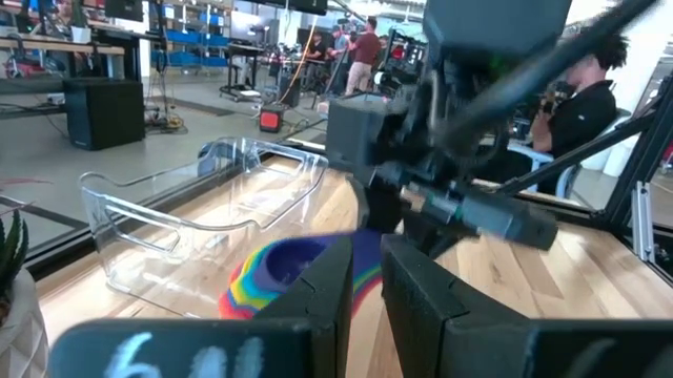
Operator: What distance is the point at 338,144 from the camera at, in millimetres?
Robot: around 210 millimetres
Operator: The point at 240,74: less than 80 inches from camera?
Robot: no
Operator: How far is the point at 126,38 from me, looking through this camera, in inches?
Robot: around 124.8 inches
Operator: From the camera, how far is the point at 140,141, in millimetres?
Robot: around 3494 millimetres
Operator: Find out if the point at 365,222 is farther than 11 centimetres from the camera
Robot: yes
